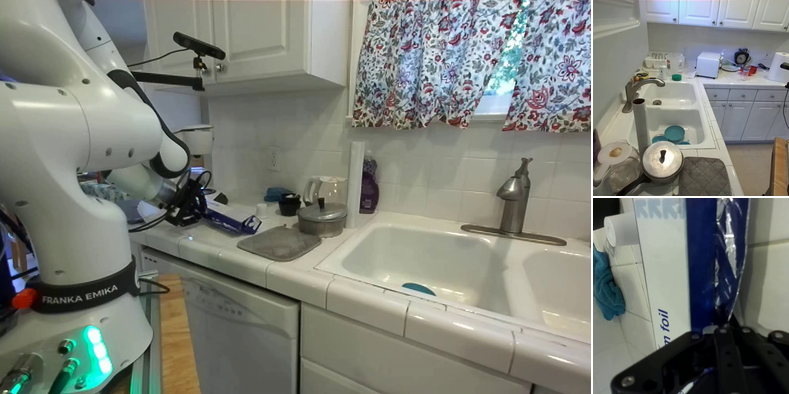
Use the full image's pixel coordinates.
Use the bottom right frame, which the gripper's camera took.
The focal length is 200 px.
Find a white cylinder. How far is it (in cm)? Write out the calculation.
Pixel: (624, 229)
Endpoints: (618, 214), (623, 245)
Span in pixels = sqrt((623 - 618)^2 + (245 - 214)^2) = 31 px
Real span: about 3.9 cm
Distance from the camera = focal length * real span / span in pixels = 200 * 3.9 / 31 = 25.2 cm
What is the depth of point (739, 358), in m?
0.093
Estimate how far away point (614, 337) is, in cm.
60.2
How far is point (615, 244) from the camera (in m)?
0.262
